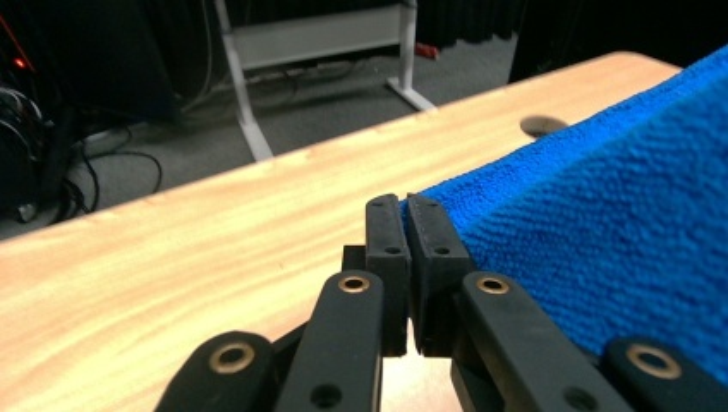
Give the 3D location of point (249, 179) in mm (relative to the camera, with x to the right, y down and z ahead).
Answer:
(-95, -22, 310)

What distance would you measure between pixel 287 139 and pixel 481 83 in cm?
104.2

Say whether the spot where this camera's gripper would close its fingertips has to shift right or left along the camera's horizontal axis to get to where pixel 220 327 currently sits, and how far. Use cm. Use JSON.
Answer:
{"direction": "left", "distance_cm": 9.2}

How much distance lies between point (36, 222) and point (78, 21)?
65.8 cm

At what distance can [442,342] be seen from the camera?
0.269ft

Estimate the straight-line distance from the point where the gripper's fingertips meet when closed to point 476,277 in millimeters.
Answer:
42

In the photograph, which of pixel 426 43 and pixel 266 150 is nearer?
pixel 266 150

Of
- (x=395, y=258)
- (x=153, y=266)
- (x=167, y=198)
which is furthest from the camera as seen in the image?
(x=167, y=198)

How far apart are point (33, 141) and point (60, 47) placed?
0.387 metres

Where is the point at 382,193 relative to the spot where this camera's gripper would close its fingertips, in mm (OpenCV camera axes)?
(4, -18, 182)

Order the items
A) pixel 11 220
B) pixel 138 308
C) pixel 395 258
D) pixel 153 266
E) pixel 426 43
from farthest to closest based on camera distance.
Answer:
1. pixel 426 43
2. pixel 11 220
3. pixel 153 266
4. pixel 138 308
5. pixel 395 258

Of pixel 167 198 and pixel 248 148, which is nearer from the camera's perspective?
pixel 167 198

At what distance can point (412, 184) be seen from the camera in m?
0.303

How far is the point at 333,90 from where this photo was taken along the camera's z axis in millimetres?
1813

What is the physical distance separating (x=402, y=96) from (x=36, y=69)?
1.442m

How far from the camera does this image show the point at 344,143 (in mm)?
348

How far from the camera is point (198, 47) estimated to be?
5.260 ft

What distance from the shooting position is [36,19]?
1.287 m

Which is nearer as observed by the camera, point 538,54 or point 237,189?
point 237,189

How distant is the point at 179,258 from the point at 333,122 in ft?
4.579

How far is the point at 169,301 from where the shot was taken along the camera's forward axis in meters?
0.225

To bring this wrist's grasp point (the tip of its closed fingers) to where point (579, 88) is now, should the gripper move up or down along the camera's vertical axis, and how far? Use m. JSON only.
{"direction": "up", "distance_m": 0.143}

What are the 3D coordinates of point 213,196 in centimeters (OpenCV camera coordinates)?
(-11.9, -0.8, 29.5)

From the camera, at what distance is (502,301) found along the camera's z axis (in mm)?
67

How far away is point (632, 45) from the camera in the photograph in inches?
41.93

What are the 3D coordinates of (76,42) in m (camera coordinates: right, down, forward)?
(-0.991, -0.566, 1.272)

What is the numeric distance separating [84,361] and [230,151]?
1324 millimetres
